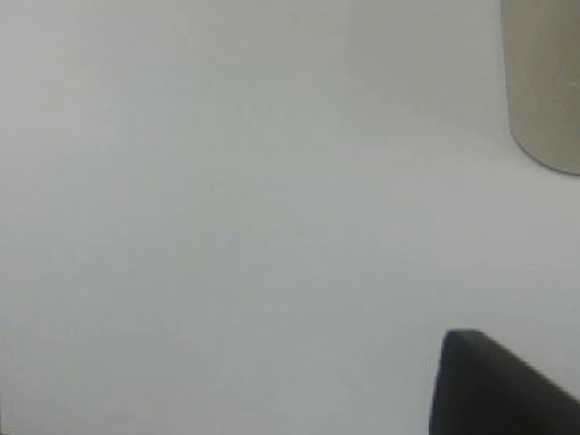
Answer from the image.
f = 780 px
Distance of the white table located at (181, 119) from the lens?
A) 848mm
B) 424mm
B
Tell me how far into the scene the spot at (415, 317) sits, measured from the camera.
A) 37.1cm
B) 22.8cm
A
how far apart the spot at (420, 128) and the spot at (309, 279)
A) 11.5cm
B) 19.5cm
A
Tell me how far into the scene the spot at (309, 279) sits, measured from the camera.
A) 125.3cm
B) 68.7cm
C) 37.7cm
C
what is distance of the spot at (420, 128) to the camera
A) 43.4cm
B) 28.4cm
A
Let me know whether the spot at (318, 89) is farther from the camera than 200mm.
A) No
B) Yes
B
